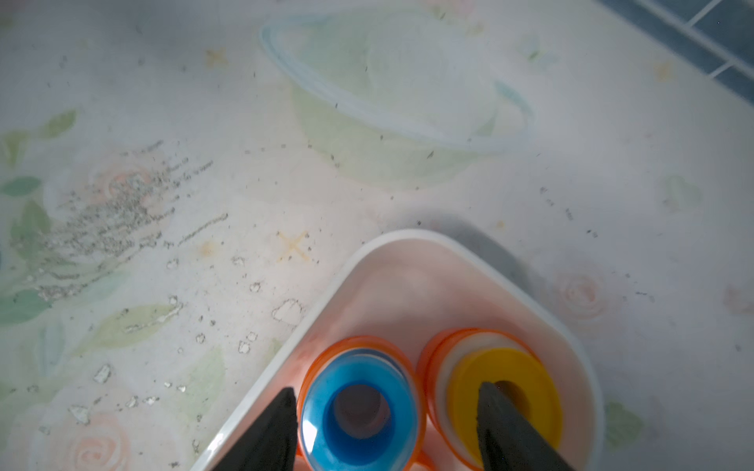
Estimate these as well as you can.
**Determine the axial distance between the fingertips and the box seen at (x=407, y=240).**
about 7.9 cm

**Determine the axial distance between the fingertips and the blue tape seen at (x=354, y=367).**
about 3.6 cm

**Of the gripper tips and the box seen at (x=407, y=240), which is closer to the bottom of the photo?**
the gripper tips

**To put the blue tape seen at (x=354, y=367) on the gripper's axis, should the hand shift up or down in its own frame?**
down

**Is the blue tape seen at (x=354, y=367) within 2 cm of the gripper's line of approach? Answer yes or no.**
no

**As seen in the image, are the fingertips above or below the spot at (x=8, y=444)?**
above

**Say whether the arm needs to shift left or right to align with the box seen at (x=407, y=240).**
right

